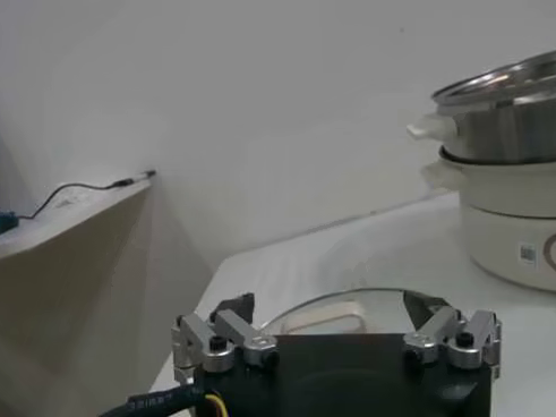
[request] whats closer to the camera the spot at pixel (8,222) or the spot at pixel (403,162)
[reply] The spot at pixel (8,222) sits closer.
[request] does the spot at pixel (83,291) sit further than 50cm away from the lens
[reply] yes
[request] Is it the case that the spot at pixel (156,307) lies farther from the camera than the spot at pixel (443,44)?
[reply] yes
